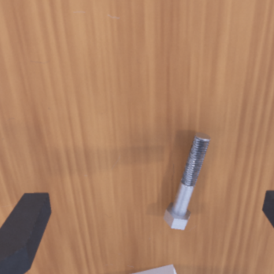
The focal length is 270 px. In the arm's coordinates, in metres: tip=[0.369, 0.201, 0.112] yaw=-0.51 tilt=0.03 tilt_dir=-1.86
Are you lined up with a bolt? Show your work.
Bolt: pixel (187, 183)
Where the gripper would land: (148, 147)
Offset right in the image ≈ 0.019 m
Offset up in the image ≈ -0.015 m
Image right, in the arm's axes = (cos(yaw), sin(yaw)) = (cos(-0.51), sin(-0.51)) = (0.873, -0.488)
Image up, in the arm's axes = (-sin(yaw), cos(yaw)) = (0.488, 0.873)
Move = offset right · image right + offset up · image up = 0.019 · (0.873, -0.488) + (-0.015) · (0.488, 0.873) = (0.009, -0.022) m
New position = tip + move = (0.369, 0.201) + (0.009, -0.022) = (0.378, 0.179) m
Length of the move = √(0.009² + (-0.022)²) = 0.024 m
Lined up (within 0.02 m)? 0.024 ≥ 0.02, so no
